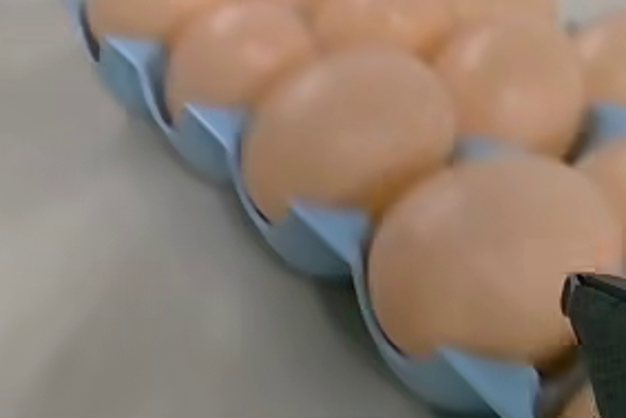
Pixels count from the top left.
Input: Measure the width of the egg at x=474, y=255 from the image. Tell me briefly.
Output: I'd say 4.9 cm.
